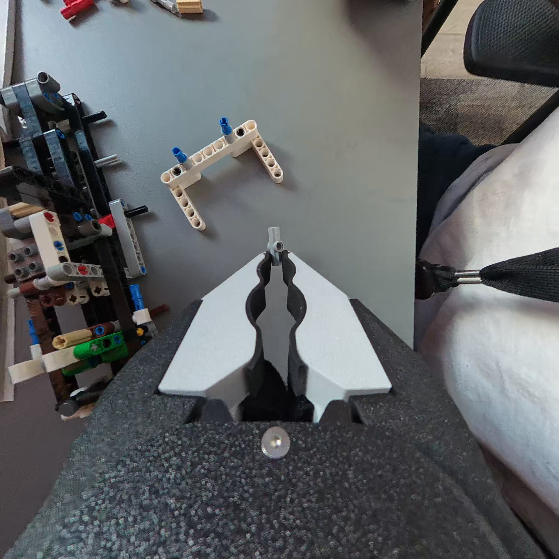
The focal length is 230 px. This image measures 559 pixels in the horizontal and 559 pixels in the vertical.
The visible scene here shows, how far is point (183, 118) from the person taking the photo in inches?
6.59

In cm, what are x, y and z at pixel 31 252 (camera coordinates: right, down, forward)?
(-12.4, -1.3, 11.7)

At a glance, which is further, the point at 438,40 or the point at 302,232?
the point at 438,40

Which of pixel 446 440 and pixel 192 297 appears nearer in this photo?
pixel 446 440

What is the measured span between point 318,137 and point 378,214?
69 mm

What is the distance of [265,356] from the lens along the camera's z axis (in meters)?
0.17

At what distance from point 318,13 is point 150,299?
235 mm

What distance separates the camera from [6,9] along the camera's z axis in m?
0.17

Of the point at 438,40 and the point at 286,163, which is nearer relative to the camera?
the point at 286,163

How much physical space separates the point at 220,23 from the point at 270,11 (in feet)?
0.12

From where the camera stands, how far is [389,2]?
16.6cm

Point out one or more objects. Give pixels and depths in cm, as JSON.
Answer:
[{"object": "table", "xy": [332, 106], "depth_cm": 16.6}, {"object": "small grey connector", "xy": [274, 246], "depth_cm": 13.9}]

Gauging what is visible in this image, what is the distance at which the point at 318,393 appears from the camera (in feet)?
0.23

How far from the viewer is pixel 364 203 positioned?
16.5 centimetres

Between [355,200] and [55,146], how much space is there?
0.20 m

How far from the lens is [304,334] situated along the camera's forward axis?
0.264 ft

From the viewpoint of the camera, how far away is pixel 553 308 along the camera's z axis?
137 mm

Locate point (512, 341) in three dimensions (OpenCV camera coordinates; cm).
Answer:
(15.0, 4.0, 15.1)
